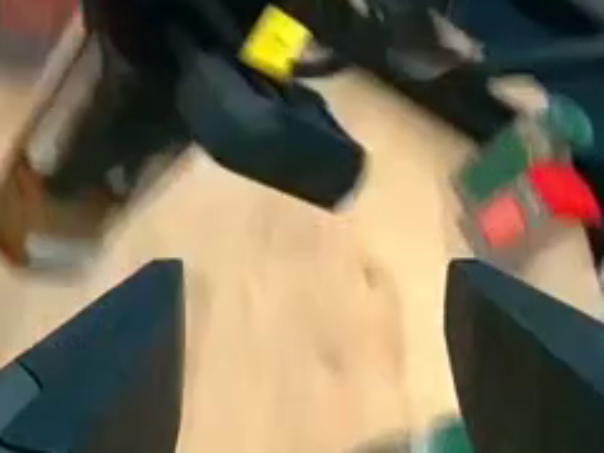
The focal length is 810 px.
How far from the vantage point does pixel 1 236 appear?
1.047 feet

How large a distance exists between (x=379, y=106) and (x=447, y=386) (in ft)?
0.83

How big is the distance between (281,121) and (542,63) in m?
0.53

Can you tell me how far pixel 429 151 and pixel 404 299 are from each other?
181 mm

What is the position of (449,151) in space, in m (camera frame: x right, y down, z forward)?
(0.127, -0.067, 0.715)

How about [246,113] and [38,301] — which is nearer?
[246,113]

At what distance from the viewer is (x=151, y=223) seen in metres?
0.45

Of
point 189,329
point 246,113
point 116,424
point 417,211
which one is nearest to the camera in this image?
point 116,424

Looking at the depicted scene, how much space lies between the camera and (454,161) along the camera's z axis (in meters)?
0.71

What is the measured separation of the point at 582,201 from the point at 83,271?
37.9cm

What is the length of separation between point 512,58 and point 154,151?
0.48 meters

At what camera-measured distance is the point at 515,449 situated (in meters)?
0.09

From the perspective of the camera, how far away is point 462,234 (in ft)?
2.11

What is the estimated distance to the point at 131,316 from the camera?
0.09 metres

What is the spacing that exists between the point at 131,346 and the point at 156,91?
0.630ft

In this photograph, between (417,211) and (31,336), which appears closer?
(31,336)

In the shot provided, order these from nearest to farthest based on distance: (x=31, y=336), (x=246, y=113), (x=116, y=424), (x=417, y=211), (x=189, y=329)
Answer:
(x=116, y=424), (x=246, y=113), (x=31, y=336), (x=189, y=329), (x=417, y=211)

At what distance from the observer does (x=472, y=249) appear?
63.8 centimetres

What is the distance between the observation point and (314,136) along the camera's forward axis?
0.734ft

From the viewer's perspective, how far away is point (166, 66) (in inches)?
9.96

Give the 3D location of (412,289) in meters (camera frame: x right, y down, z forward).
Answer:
(0.074, 0.042, 0.568)

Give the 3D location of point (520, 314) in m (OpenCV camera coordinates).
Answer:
(0.023, 0.009, 0.091)

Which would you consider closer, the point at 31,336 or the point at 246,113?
the point at 246,113
